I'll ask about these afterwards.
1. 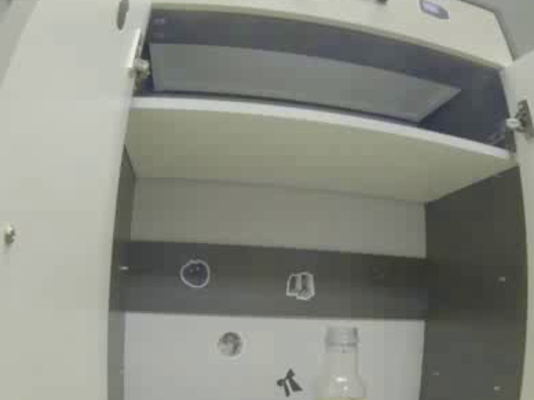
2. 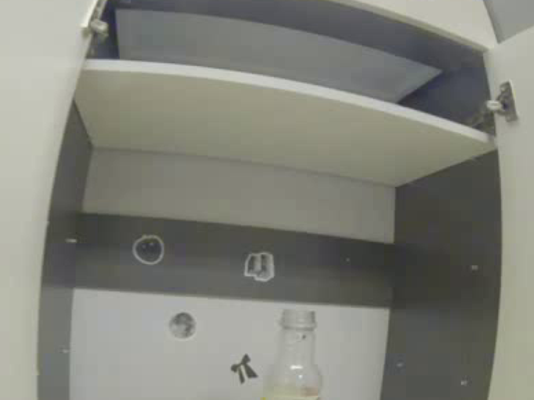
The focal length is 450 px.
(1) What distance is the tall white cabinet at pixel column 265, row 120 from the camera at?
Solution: 0.544 meters
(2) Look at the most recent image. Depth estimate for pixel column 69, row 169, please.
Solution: 0.515 meters
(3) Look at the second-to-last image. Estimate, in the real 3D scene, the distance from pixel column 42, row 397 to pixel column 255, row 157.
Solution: 0.482 meters
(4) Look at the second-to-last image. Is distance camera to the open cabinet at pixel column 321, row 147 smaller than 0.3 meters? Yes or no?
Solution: no
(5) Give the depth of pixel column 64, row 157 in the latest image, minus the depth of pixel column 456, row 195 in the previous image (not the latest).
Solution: -0.216 meters
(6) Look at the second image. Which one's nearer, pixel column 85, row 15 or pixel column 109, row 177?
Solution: pixel column 85, row 15
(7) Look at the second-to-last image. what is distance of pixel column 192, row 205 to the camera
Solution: 0.716 meters
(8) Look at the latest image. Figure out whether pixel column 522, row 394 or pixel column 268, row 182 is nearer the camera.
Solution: pixel column 522, row 394
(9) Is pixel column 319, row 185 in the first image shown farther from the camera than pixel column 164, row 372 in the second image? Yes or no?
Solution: yes
